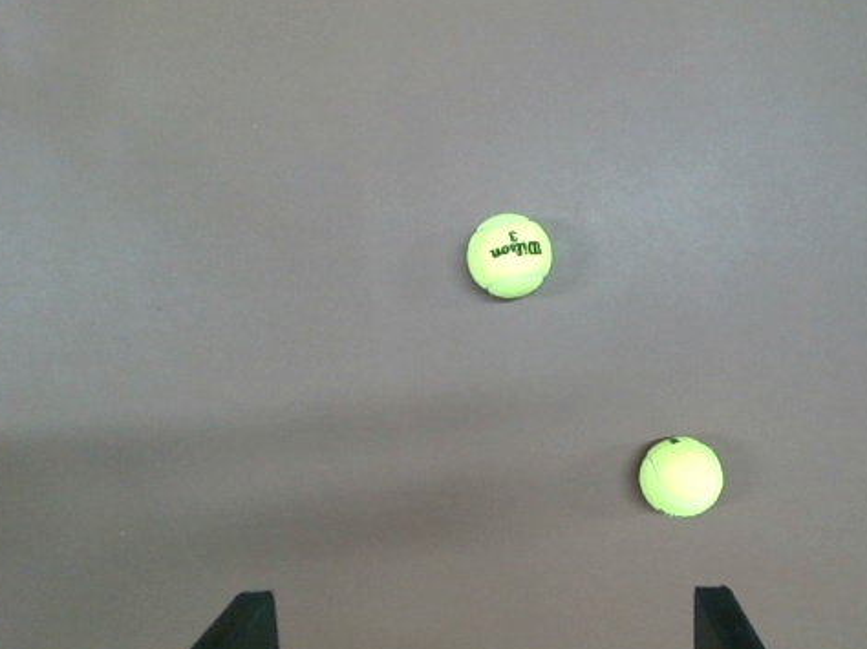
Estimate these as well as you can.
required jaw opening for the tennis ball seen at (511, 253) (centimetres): 6.7
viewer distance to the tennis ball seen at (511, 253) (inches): 21.7
